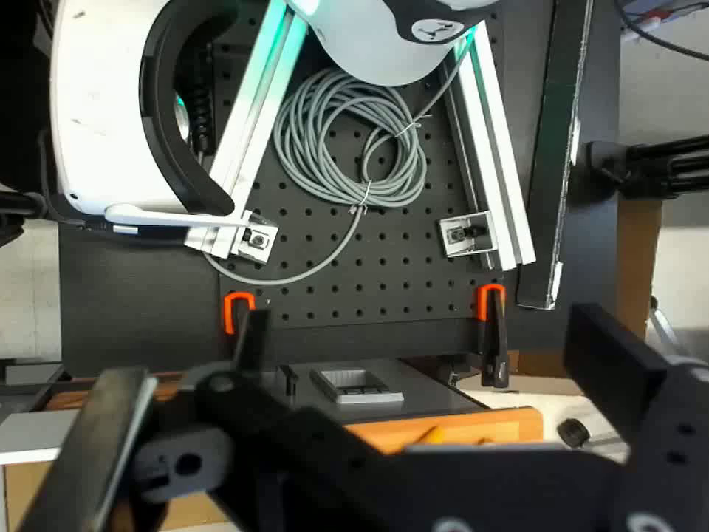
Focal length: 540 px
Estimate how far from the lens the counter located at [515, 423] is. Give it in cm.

77.3 cm.

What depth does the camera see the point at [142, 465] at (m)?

0.095 m.

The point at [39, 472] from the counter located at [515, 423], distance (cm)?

63.9 cm.

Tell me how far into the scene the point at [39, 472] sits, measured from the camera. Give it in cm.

67.6 cm.

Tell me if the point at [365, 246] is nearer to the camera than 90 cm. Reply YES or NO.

YES.

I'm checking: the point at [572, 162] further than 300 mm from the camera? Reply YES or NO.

YES.

